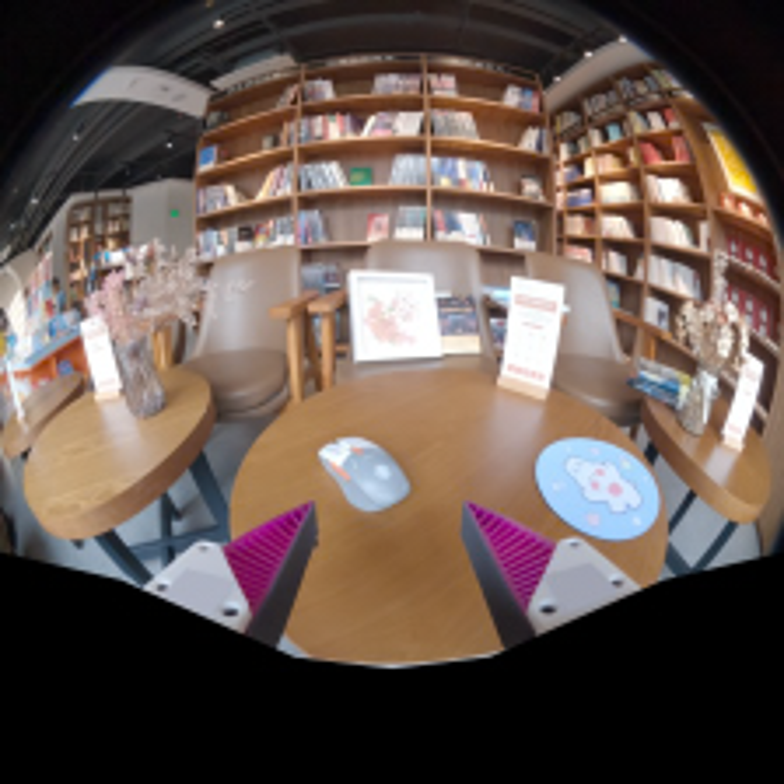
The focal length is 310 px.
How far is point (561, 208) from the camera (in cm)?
286.4
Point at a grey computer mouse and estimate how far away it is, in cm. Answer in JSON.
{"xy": [365, 474], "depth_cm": 31.9}
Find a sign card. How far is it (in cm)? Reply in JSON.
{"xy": [533, 306], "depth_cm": 49.8}
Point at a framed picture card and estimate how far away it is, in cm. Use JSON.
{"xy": [393, 313], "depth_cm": 96.3}
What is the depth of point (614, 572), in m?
0.067
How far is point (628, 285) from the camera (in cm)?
215.5
